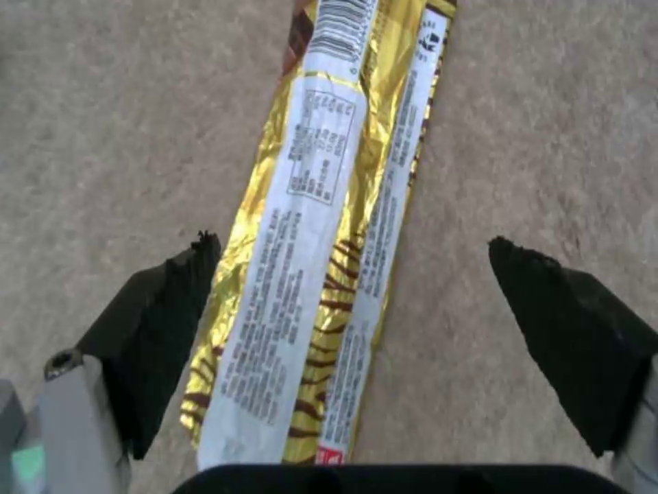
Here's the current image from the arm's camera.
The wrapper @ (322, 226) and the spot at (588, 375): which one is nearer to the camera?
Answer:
the spot at (588, 375)
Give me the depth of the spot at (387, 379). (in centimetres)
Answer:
15.8 cm
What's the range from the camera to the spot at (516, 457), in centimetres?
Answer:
15.8 cm
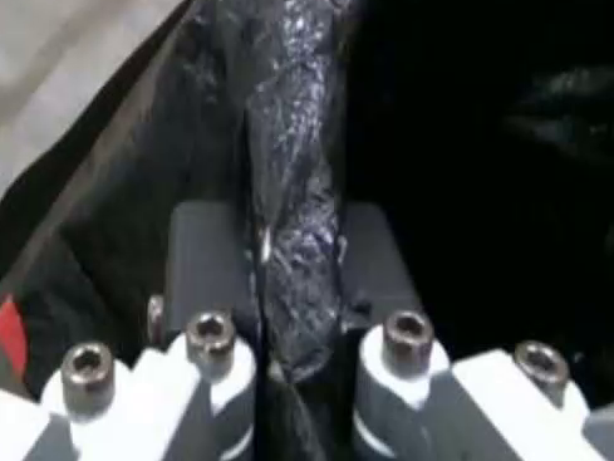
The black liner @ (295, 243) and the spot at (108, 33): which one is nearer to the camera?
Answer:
the black liner @ (295, 243)
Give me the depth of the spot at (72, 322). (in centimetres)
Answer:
17.7 cm
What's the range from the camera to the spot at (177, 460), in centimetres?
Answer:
7.7 cm
